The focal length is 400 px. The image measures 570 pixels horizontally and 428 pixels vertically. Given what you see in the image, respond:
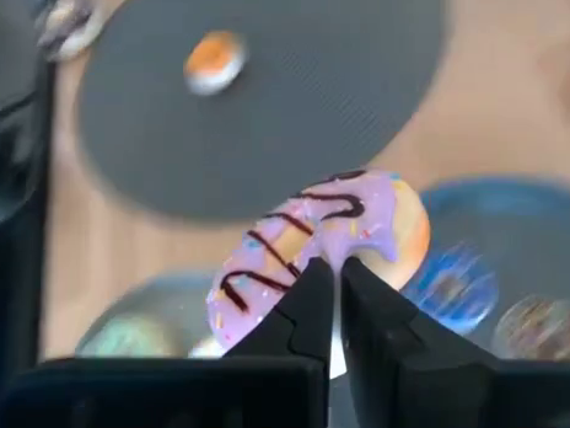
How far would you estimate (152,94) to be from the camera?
1.288ft

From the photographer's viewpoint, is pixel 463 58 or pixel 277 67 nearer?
pixel 463 58

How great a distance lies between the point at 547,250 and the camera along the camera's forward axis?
22.2 cm

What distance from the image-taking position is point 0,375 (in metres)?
0.325

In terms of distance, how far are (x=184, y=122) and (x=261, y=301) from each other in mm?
280

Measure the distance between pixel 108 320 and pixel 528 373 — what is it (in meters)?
0.284

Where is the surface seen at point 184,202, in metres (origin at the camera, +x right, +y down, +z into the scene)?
(-0.081, -0.009, 0.329)

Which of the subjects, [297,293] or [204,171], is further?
[204,171]

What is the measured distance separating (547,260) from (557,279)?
1.2cm

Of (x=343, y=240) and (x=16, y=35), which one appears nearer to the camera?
(x=343, y=240)

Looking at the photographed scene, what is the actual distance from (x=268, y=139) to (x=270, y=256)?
21.2cm

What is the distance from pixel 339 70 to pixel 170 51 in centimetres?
18.8

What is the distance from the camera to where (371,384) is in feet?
0.230

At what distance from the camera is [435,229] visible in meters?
0.246

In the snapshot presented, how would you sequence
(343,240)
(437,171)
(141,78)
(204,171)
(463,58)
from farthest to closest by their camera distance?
(141,78) → (204,171) → (463,58) → (437,171) → (343,240)

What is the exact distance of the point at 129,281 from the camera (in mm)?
319

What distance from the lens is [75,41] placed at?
1.469 ft

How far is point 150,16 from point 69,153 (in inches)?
6.86

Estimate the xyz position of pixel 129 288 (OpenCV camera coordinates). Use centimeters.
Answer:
(-12.1, 5.8, 31.6)

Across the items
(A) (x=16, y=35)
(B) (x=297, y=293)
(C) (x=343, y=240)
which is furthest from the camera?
(A) (x=16, y=35)

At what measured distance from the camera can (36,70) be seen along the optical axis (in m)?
0.472

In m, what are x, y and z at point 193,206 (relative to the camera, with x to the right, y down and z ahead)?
(-0.073, -0.006, 0.324)

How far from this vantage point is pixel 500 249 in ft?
0.756
